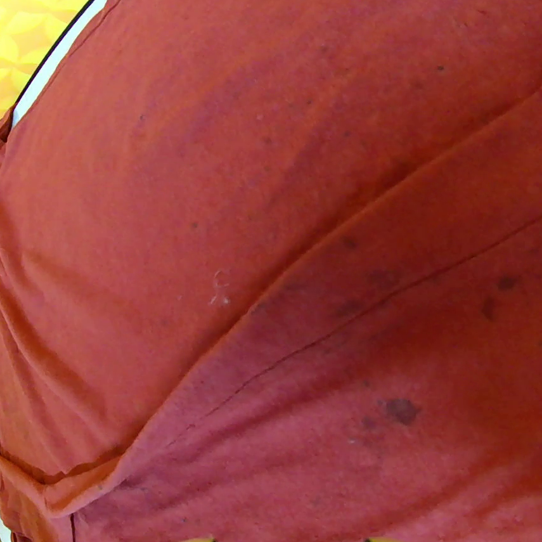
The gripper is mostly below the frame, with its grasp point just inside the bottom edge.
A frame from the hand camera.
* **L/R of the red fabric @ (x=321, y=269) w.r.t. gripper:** Right
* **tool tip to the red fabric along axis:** 7.2 centimeters
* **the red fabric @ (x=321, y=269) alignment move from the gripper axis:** 1.2 centimeters to the right, 4.0 centimeters up
